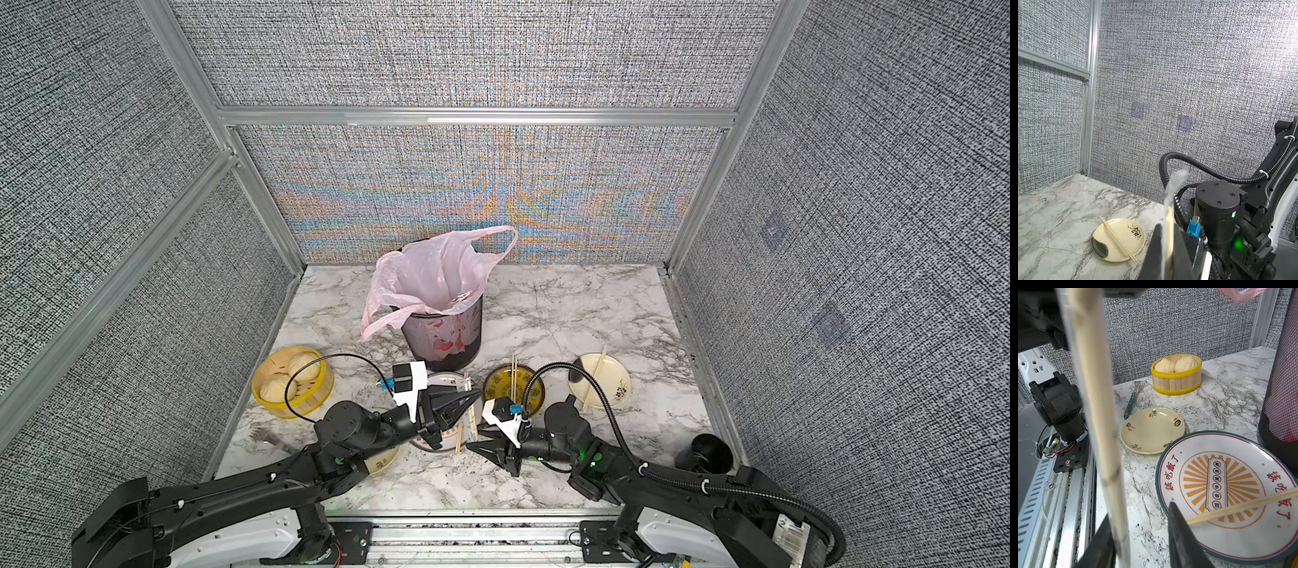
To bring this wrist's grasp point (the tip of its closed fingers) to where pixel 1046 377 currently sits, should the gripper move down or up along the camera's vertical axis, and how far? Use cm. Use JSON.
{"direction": "up", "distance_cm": 13.9}

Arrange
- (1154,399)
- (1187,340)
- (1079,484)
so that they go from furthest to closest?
(1187,340) > (1154,399) > (1079,484)

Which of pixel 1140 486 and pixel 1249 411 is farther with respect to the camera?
pixel 1249 411

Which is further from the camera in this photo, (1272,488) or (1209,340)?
(1209,340)

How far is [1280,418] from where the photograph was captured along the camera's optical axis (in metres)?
0.262

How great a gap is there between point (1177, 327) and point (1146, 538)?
67.0cm

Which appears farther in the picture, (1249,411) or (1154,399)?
(1154,399)

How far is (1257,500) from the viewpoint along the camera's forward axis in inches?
9.27

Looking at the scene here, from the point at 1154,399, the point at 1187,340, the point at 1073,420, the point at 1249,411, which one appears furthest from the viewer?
the point at 1187,340

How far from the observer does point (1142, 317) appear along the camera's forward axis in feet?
1.892

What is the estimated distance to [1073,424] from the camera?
1.136 ft

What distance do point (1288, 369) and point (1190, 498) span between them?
21.8 centimetres

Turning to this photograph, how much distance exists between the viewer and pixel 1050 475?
31.6cm

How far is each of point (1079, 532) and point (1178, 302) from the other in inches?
28.14

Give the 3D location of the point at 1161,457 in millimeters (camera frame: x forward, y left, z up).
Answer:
(294, -5, -50)

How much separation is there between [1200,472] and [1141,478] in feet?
0.352

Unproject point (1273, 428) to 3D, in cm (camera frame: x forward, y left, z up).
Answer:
(28.5, -19.2, -0.1)

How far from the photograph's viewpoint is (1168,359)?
0.529 metres

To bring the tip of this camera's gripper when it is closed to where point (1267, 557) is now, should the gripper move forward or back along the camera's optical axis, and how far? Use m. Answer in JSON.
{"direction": "forward", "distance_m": 0.088}

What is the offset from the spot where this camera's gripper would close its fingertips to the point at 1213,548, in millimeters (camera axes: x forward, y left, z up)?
(97, -72, -83)

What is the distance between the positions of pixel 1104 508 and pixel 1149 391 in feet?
1.244

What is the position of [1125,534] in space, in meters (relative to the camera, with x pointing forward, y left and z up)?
(0.070, 0.015, -0.044)

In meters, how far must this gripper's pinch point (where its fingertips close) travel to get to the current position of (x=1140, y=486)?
0.194

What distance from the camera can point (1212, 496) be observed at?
25.4 cm

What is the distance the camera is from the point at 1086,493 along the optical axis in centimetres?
27.9

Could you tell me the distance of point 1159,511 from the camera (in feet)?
0.818

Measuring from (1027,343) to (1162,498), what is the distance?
0.258m
